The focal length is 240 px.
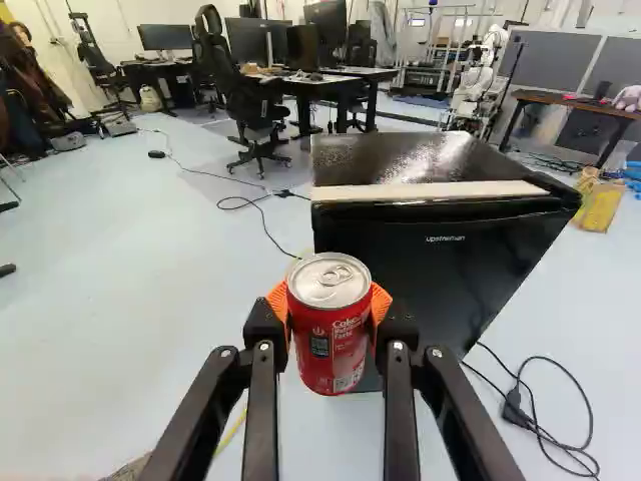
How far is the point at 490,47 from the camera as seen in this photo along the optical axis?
2.209 metres

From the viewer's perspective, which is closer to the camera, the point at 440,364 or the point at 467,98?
the point at 440,364

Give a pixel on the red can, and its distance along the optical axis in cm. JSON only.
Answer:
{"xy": [332, 351], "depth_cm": 16.9}

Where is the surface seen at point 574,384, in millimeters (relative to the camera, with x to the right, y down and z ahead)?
(976, 541, 916)

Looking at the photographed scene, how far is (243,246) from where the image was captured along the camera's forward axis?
1.536 metres

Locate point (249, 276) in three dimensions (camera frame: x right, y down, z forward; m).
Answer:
(-0.447, 0.152, 1.342)

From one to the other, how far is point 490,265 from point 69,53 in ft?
21.388

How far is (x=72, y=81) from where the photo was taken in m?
3.928

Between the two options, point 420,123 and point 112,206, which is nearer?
point 112,206

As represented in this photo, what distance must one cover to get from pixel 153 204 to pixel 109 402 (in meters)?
1.537

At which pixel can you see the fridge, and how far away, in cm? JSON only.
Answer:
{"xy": [442, 261], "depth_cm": 46.9}

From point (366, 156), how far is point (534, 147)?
3.450 metres

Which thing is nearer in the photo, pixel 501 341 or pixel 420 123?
pixel 501 341

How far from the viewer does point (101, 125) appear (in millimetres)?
3313

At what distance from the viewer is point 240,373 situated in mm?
119

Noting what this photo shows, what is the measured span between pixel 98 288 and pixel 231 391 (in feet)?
5.460

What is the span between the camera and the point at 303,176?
2354 millimetres

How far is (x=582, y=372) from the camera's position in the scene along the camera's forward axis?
94.9cm

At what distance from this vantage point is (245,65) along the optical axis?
231.3 cm
